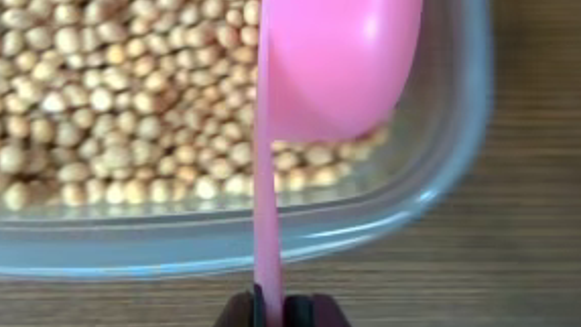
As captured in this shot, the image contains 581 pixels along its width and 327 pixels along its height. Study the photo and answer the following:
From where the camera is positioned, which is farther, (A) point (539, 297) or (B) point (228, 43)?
(A) point (539, 297)

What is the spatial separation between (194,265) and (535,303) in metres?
0.143

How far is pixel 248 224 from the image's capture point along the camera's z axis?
15.3 centimetres

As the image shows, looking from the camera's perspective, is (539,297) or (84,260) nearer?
(84,260)

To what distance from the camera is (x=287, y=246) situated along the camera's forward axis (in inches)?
6.12

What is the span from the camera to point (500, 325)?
23.7 centimetres

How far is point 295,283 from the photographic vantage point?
223mm

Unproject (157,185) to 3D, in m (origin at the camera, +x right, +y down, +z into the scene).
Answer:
(-0.034, 0.005, 0.171)

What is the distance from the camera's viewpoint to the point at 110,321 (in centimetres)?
21.1

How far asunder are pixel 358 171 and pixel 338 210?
0.083 ft

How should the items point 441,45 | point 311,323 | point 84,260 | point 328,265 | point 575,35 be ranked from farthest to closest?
point 575,35 > point 328,265 > point 441,45 > point 84,260 > point 311,323

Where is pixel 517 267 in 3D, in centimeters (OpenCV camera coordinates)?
(8.0, 3.6, 23.9)

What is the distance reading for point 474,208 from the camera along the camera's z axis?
237 mm

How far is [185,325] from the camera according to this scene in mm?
216

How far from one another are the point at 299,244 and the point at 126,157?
1.97 inches

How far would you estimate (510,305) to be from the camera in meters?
0.238

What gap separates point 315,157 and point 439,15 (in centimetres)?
5.1

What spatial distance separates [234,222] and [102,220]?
3.0cm

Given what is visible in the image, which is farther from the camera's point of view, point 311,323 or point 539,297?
point 539,297

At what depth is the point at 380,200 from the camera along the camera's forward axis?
0.523ft

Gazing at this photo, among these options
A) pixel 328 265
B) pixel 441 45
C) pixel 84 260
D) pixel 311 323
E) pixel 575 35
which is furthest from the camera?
pixel 575 35

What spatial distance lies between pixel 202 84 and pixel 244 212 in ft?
0.144

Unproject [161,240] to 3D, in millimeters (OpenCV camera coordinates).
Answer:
(-29, 17, 148)
